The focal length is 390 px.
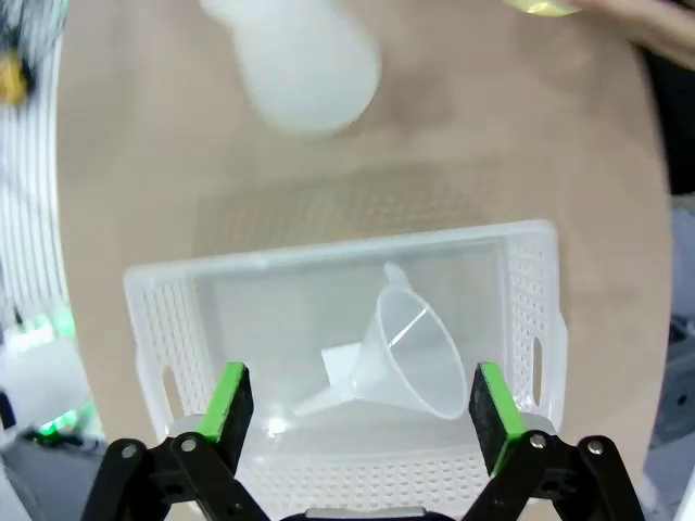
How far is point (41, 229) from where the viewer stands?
0.493m

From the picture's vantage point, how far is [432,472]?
1.055ft

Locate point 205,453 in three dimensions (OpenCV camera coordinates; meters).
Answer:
(-0.036, 0.047, 0.087)

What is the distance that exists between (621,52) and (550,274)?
0.239 meters

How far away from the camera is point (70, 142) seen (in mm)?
321

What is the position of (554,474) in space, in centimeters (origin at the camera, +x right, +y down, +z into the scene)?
(5.2, 5.3, 8.0)

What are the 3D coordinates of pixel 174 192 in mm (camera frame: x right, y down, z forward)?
(-152, -65, 315)

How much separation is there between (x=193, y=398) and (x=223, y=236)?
5.58 inches

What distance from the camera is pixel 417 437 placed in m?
0.322

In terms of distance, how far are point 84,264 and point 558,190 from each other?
44.3 cm

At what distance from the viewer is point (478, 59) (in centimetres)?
27.7

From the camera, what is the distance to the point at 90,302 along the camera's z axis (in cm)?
33.8

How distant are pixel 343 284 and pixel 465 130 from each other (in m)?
0.155

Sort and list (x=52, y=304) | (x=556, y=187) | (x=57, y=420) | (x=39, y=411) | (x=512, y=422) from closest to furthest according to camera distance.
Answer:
(x=512, y=422) → (x=556, y=187) → (x=39, y=411) → (x=57, y=420) → (x=52, y=304)

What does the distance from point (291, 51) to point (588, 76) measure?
255 mm

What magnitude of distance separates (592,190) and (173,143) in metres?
0.360

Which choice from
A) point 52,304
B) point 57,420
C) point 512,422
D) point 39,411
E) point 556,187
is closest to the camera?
point 512,422

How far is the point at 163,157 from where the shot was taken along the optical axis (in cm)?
31.3

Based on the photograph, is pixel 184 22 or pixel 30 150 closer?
pixel 184 22

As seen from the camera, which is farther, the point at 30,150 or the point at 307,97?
the point at 30,150

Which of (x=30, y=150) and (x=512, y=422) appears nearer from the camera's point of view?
(x=512, y=422)

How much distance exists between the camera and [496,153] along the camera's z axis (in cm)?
28.6

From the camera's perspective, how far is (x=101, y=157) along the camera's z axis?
1.047 feet
